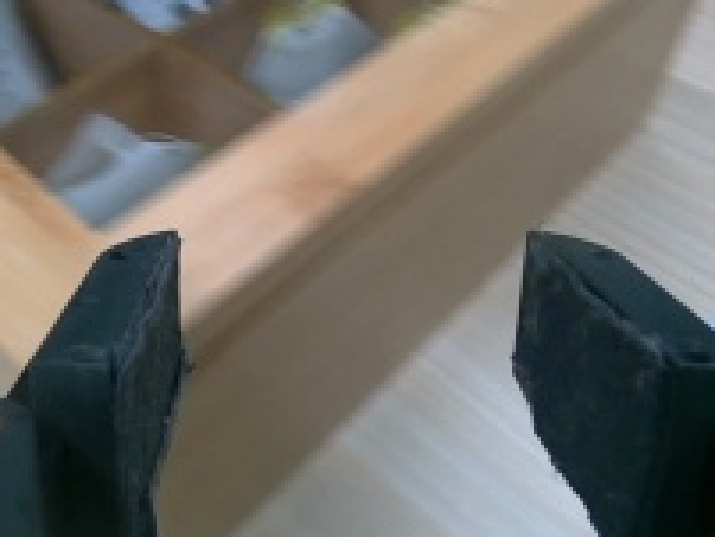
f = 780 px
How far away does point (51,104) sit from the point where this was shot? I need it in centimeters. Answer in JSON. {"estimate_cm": 17.1}
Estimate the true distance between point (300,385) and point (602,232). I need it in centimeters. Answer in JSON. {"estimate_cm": 13.1}
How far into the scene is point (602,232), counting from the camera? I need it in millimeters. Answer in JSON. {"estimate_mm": 255}
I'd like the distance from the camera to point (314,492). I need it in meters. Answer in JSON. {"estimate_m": 0.195}
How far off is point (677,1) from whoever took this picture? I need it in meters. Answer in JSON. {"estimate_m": 0.233}
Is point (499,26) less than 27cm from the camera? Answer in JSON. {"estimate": true}
